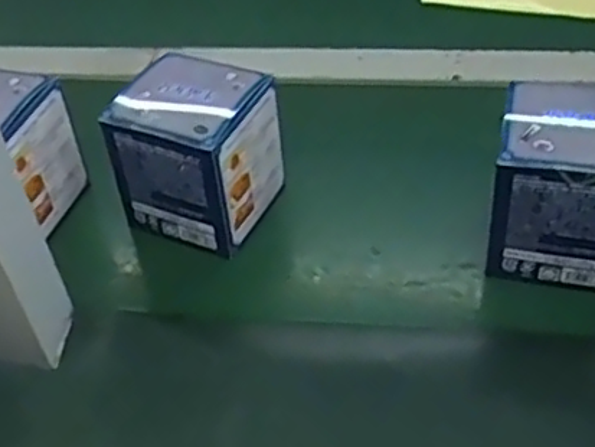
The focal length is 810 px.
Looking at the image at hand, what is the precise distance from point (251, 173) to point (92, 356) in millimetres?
146

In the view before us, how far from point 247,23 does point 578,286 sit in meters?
0.614

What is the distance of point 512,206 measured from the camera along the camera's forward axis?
0.457 m

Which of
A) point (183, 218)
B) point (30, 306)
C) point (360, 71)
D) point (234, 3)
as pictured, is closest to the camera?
point (30, 306)

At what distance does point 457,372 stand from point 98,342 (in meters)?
0.206

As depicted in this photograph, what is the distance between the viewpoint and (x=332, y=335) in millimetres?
485

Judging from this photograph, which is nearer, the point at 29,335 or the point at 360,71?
the point at 29,335

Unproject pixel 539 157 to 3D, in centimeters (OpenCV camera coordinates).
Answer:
(13.1, -3.6, 43.7)

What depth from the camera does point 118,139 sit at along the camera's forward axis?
494 millimetres

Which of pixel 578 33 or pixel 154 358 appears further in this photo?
pixel 578 33

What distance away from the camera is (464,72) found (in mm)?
646

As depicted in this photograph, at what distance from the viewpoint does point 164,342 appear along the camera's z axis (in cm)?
48.4

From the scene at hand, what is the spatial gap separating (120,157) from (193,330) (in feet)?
0.383

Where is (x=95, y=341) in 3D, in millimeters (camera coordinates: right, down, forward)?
(-118, 68, 479)

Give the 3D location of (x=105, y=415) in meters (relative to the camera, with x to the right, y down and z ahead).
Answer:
(-0.104, 0.104, 0.447)

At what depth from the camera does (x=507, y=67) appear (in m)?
0.643

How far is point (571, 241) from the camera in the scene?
0.461 meters

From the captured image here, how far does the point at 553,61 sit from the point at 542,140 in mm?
246

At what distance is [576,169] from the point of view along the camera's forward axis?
0.430m

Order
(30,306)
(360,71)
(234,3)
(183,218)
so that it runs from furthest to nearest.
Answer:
(234,3), (360,71), (183,218), (30,306)

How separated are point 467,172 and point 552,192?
0.219 meters

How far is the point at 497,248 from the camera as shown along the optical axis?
0.483 m
